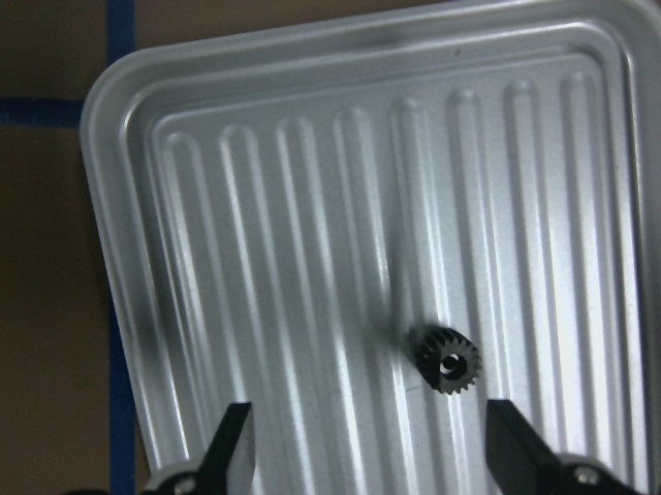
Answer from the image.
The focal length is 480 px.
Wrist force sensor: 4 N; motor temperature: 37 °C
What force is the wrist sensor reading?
The wrist force sensor reads 4 N.

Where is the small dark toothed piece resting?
It is resting on the ribbed metal tray.

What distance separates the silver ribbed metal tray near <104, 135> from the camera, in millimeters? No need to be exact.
166 mm.

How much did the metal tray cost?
I can't tell the tray's price from a photo.

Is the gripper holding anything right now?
No, nothing.

